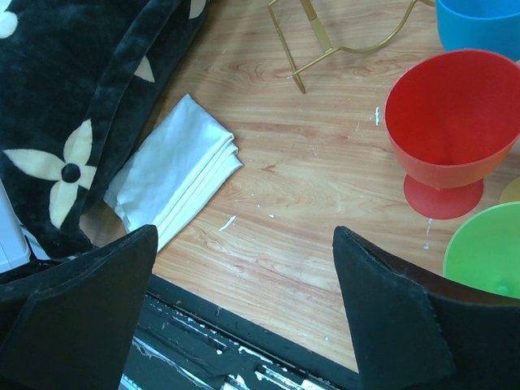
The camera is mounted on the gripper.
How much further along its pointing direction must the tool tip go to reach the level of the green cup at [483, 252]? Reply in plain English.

Approximately 2.6cm.

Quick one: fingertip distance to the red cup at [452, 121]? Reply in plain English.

About 21.6cm.

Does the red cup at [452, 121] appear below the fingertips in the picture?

No.

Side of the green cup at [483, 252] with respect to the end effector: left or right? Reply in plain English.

I'd say right.

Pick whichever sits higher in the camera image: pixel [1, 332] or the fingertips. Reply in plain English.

In the camera image, the fingertips appear higher than pixel [1, 332].

